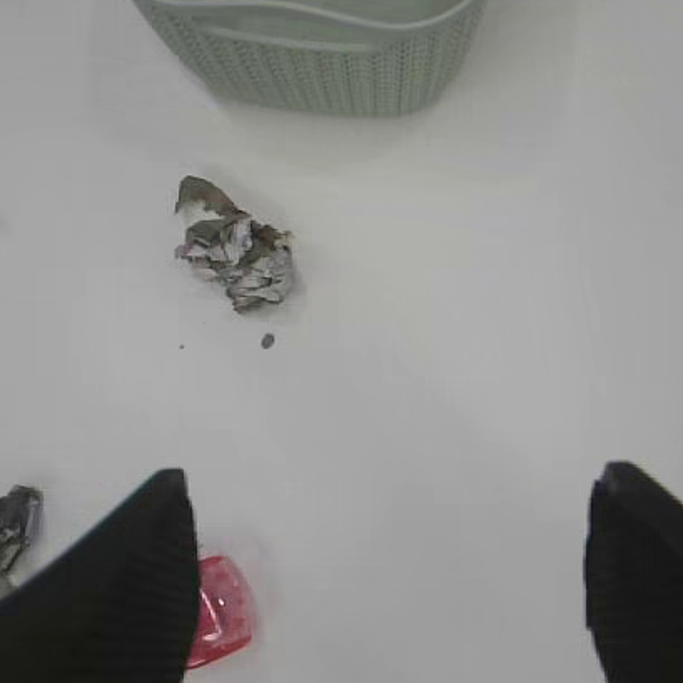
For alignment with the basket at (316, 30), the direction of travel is left.
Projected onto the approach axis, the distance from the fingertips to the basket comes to 22 cm.
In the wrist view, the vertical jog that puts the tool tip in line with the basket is 4 cm up.
